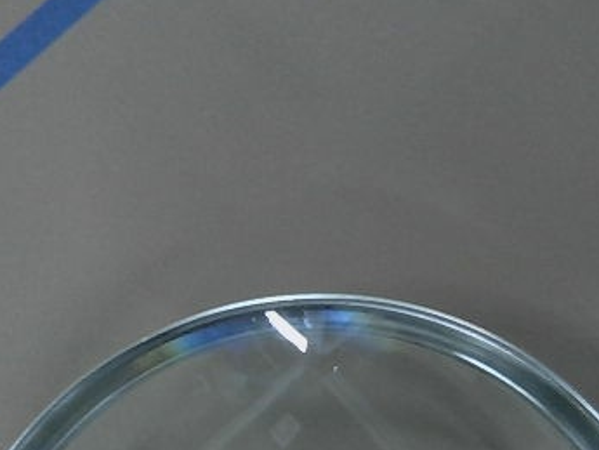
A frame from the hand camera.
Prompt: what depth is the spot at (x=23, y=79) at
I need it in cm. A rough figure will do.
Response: 23 centimeters

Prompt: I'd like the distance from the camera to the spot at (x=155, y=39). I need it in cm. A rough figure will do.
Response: 23 centimeters

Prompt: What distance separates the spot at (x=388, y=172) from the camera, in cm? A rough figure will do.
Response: 23 centimeters

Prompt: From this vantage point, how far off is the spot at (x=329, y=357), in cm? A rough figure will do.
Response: 21 centimeters

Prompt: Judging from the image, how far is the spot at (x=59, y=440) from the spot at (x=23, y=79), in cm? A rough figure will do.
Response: 10 centimeters

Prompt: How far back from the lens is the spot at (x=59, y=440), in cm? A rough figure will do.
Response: 20 centimeters

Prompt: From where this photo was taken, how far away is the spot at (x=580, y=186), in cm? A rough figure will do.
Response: 23 centimeters

